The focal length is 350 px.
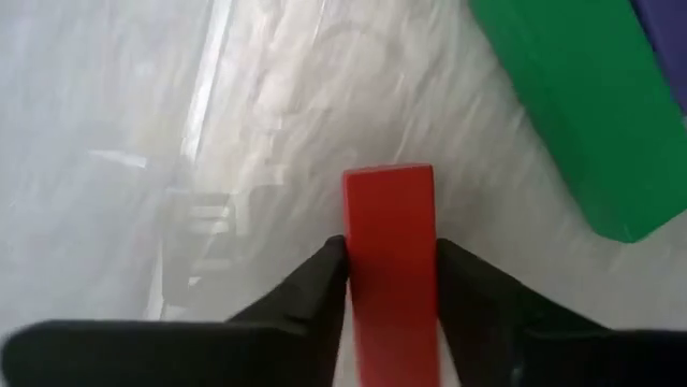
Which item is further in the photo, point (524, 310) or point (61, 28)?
point (61, 28)

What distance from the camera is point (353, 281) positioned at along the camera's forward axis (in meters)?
0.09

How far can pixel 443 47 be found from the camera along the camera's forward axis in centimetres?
10.0

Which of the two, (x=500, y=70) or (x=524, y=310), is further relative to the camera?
(x=500, y=70)

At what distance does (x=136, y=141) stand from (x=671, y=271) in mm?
175

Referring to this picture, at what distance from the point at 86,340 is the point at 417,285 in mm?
74

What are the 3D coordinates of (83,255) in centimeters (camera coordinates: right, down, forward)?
(-7.8, 1.7, 10.2)

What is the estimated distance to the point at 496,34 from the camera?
9.7 centimetres

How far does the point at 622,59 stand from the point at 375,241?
0.08 m

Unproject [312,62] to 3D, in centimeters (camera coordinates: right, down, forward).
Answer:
(-1.0, -3.8, 9.9)

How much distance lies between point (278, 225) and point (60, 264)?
66 millimetres

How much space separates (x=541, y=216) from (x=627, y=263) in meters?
0.04

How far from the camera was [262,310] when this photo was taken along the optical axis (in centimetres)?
6.4

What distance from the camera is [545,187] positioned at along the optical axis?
109 mm

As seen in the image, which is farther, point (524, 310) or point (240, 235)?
point (240, 235)

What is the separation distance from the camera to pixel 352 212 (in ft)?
0.30

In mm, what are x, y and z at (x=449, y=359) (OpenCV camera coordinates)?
(34, 53, 113)

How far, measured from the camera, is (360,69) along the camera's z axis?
0.10m

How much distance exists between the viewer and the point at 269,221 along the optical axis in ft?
0.34

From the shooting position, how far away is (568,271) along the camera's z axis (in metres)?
0.11
